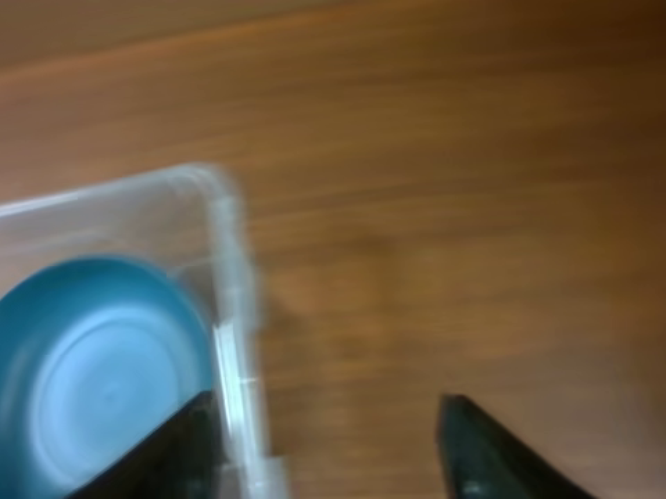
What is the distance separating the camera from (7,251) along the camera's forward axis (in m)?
0.429

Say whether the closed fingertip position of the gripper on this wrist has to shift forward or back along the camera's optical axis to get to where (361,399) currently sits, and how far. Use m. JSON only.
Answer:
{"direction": "forward", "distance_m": 0.263}

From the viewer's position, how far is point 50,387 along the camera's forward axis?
1.201ft

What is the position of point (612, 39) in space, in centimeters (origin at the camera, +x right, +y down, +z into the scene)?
(27.9, -20.9, 43.9)

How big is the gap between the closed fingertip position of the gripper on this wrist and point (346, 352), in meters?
0.280

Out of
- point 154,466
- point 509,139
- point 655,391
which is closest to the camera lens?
point 154,466

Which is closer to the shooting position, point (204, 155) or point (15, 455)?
point (15, 455)

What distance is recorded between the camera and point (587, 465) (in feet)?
1.076

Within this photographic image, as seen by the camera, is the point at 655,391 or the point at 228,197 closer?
the point at 655,391

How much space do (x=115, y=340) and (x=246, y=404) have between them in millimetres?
122

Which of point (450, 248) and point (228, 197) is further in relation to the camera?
point (228, 197)

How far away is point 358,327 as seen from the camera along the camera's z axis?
37.6cm

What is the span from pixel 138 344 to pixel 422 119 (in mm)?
325

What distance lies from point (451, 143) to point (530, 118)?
0.261ft

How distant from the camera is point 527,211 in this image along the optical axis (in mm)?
392

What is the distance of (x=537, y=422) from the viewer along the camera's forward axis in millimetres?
340

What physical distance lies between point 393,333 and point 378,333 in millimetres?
13

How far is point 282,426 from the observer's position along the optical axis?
0.358m

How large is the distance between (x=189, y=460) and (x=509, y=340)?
33.4cm

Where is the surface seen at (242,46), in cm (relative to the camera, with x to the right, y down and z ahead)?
(-9.6, -21.7, 47.8)

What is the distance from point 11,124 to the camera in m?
0.476

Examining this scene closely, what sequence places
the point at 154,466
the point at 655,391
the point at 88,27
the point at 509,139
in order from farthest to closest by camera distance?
the point at 88,27
the point at 509,139
the point at 655,391
the point at 154,466

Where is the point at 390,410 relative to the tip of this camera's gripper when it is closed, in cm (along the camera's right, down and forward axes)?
(4.4, 9.3, 25.8)

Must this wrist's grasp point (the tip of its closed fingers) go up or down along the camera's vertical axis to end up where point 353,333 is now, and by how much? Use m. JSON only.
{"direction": "down", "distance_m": 0.035}

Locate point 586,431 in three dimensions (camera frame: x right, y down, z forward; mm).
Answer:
(192, 138, 335)

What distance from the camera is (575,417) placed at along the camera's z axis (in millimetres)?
338

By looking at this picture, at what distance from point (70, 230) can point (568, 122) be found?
0.481m
